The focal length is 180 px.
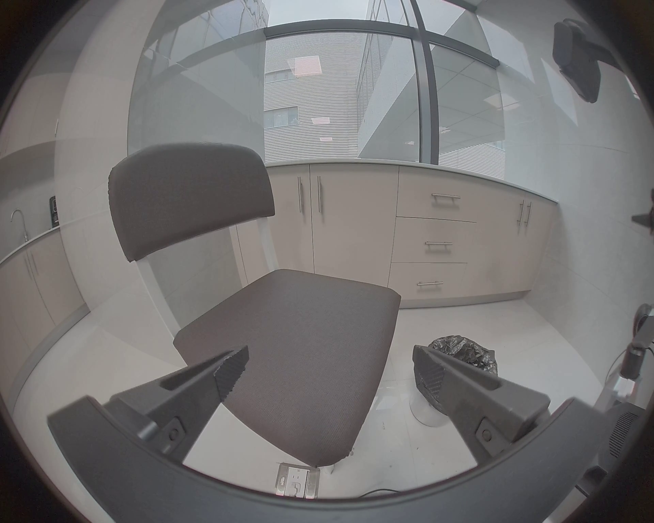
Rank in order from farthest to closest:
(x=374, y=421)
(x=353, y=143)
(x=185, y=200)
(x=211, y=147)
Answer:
1. (x=353, y=143)
2. (x=374, y=421)
3. (x=211, y=147)
4. (x=185, y=200)

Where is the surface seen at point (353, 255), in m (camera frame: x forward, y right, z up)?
(0.824, 0.126, 0.028)

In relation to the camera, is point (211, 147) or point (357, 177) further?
point (357, 177)

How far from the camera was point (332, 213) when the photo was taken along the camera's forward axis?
75.2 centimetres

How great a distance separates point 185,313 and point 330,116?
1.47 m

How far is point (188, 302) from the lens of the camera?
1.750 ft

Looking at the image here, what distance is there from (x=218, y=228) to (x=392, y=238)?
0.69 metres

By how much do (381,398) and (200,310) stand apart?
0.77 metres

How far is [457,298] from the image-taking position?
3.112 ft

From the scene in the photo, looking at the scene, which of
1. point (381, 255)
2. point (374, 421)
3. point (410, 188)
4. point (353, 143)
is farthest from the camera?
point (353, 143)

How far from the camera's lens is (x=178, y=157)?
0.24 m

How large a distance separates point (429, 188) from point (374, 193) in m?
0.25

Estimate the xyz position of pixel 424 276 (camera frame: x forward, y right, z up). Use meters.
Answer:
(0.845, 0.513, -0.079)

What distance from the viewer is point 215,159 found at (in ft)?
1.03

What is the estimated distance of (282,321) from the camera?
313mm

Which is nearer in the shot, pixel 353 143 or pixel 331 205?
pixel 331 205

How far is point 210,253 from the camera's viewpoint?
2.192ft

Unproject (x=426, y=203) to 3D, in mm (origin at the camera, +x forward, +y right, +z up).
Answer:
(699, 448, 260)

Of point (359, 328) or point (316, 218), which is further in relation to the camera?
point (316, 218)

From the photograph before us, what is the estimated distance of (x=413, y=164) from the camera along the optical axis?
637 millimetres

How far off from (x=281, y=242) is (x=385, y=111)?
3.658ft

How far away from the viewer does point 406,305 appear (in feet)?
3.27

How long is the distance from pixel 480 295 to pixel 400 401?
83.3 centimetres
